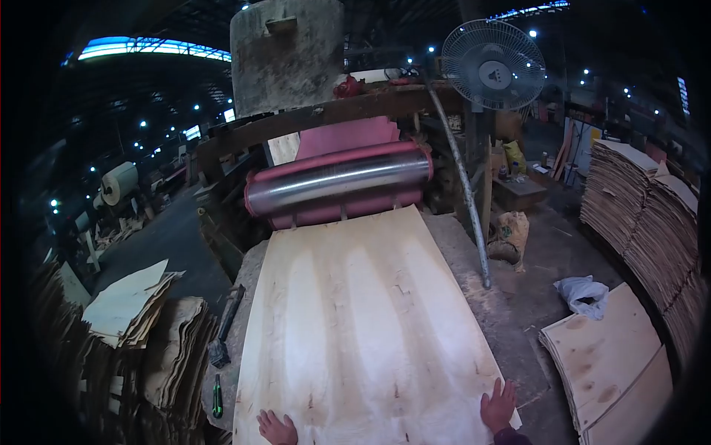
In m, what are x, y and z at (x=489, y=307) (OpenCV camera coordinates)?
(0.451, 0.308, 0.738)

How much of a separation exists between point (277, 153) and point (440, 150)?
4.27 m

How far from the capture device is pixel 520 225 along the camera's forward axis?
1680 mm

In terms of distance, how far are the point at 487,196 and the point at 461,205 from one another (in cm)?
17.8

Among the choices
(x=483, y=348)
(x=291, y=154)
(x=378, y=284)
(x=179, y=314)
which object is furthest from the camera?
(x=291, y=154)

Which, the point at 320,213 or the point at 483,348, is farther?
the point at 320,213

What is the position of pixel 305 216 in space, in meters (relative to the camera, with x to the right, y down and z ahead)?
(-0.419, -0.063, 1.452)

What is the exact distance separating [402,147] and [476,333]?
110.6 cm

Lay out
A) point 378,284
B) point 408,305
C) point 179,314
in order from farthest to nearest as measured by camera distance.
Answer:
point 179,314 → point 378,284 → point 408,305

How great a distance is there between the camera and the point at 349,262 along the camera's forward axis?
1.05m

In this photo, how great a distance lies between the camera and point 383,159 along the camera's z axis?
130.2cm

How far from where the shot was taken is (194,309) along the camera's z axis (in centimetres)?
104.3

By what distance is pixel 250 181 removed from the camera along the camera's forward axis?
4.139ft

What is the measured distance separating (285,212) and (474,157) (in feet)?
4.21

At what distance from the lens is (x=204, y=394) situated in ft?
1.64

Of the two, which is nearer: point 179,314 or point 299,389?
point 299,389

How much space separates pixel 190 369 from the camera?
0.77 meters

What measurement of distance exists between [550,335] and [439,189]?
136.5 cm

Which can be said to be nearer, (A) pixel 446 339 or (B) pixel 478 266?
(A) pixel 446 339

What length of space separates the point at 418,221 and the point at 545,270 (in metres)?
1.67

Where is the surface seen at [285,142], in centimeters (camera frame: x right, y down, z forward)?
(-188.7, -186.2, 460.9)

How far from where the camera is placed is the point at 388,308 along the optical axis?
793 mm

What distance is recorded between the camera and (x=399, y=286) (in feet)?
2.87
